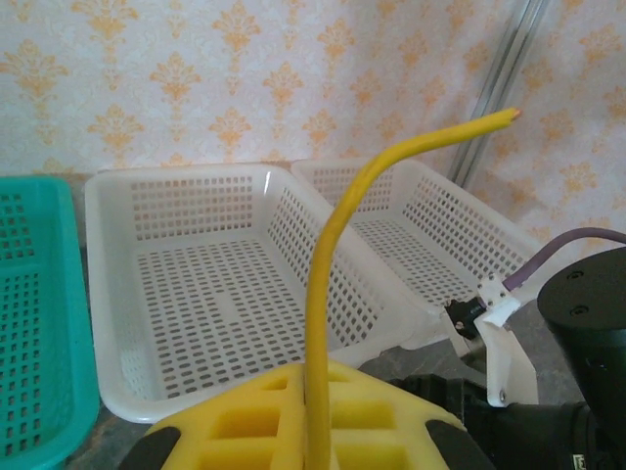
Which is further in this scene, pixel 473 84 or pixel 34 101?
pixel 473 84

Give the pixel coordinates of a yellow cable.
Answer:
[326, 239]

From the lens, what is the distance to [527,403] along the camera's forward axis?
211 mm

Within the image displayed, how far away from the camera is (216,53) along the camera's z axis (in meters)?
0.465

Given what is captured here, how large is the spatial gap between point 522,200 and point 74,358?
0.730 meters

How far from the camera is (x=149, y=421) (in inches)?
9.24

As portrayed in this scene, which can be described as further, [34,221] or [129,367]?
[34,221]

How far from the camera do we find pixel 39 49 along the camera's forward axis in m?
0.384

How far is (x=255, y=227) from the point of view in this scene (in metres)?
0.589

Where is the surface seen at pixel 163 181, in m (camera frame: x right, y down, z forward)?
(-0.190, -0.071, 0.504)

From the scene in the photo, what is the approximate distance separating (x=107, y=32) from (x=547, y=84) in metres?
0.661

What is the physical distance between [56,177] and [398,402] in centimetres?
49.6

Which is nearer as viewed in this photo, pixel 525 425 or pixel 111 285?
pixel 525 425

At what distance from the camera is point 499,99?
703mm

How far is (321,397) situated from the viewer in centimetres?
6.9

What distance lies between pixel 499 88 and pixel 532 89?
0.054m

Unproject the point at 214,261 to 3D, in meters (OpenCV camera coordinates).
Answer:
(-0.127, 0.035, 0.522)

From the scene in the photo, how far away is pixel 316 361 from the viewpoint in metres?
0.069
